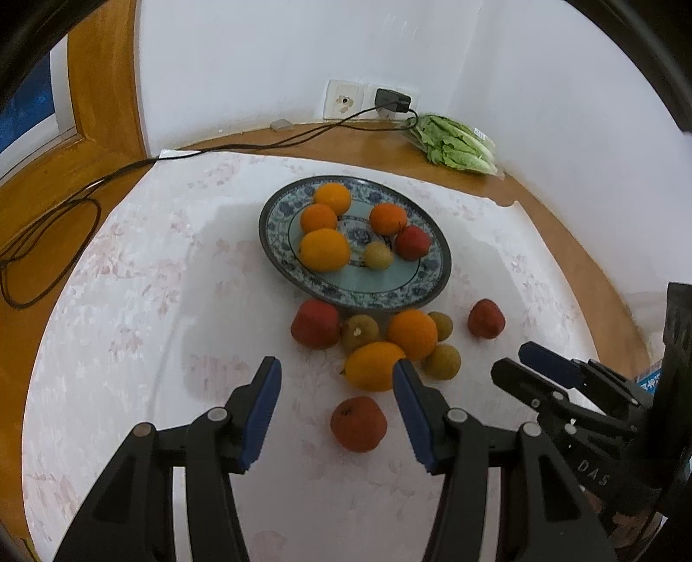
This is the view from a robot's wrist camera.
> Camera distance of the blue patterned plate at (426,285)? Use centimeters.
21.4 centimeters
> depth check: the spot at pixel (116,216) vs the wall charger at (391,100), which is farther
the wall charger at (391,100)
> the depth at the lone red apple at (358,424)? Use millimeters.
128 millimeters
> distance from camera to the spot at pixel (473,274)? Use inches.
9.9 inches
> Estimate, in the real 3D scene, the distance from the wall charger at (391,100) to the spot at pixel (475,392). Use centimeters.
52.1 centimeters
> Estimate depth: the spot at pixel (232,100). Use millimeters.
314 millimeters
